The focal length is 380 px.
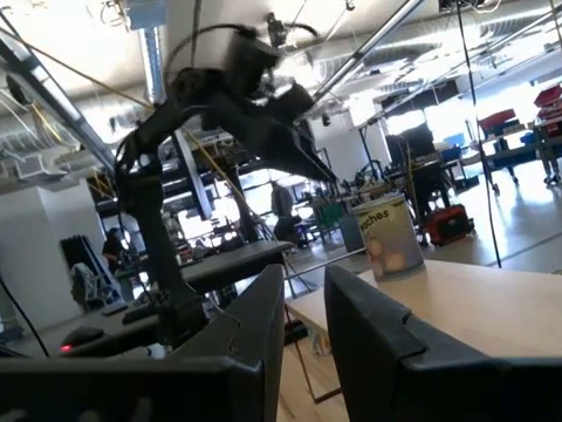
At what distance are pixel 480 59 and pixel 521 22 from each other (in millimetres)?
589

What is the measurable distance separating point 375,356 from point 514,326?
270 millimetres

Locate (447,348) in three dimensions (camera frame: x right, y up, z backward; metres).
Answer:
(0.027, -0.022, -0.061)

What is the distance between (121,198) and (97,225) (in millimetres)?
4225

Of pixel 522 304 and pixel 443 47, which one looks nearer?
pixel 522 304

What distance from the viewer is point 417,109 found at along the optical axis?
444.1 cm

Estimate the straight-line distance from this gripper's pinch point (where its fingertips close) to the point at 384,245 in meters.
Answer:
0.39

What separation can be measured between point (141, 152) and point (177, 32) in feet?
10.54

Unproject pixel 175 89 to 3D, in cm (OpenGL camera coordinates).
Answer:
(-15.7, 18.0, -56.0)

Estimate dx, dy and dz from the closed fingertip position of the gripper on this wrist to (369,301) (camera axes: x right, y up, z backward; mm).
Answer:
(11, 0, 29)

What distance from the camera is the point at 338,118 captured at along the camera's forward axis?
4516 millimetres

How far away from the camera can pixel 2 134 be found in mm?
3786

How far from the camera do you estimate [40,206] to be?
14.231 feet

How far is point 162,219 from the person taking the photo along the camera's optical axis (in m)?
0.72

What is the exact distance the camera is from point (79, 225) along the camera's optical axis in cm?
441.1

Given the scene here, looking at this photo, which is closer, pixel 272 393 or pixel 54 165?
pixel 272 393

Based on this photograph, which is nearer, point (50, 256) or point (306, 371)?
point (306, 371)

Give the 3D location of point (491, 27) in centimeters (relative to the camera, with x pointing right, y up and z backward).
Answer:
(238.3, 207.9, -434.7)

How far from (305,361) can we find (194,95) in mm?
481

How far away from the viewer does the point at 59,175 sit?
4.36 meters

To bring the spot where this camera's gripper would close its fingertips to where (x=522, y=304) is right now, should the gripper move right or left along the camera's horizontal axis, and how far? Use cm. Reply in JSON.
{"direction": "right", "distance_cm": 18.8}

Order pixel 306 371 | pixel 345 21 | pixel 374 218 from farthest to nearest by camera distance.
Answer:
pixel 345 21 → pixel 306 371 → pixel 374 218

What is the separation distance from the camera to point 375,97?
179.06 inches

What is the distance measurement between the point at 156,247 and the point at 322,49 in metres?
3.82

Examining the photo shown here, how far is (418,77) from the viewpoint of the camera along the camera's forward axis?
4.51 metres

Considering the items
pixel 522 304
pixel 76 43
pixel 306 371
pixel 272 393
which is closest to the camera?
pixel 272 393

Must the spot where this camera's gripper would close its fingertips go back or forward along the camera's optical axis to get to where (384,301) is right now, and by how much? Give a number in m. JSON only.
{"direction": "back", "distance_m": 0.029}
